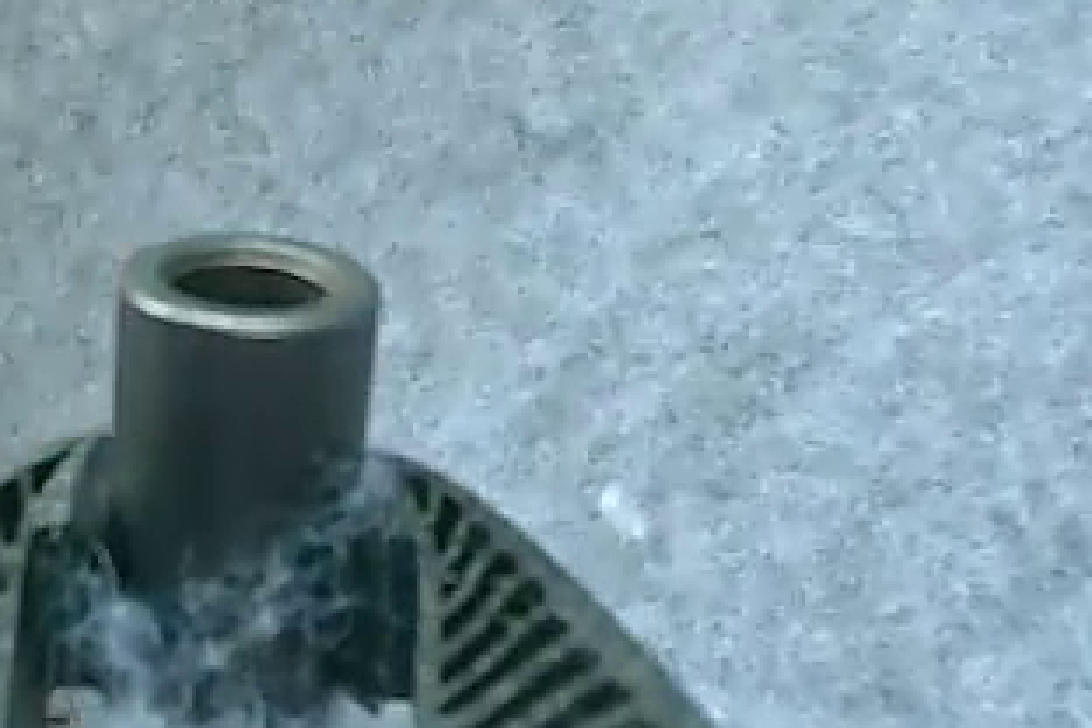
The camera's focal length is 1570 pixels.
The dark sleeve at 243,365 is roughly 0.02 m across.
